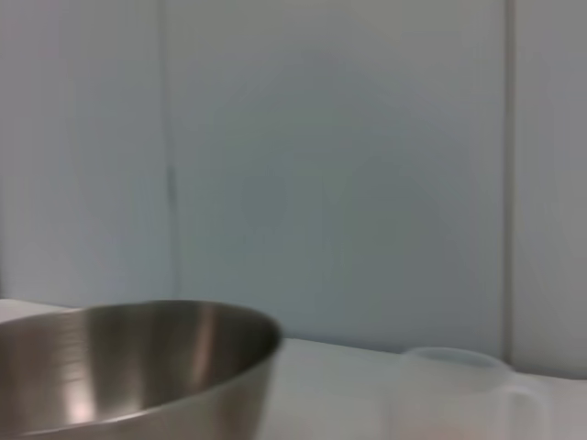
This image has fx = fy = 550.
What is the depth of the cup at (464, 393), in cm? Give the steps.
Physical size ≈ 12.1 cm
Edges: (392, 393), (542, 393)
Size in pixels = 542 - 392 = 150 px
Depth = focal length × physical size / size in pixels = 550 × 12.1 / 150 = 44.4 cm
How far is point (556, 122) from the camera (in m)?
0.46
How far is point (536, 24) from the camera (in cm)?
45.8
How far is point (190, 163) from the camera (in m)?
0.68
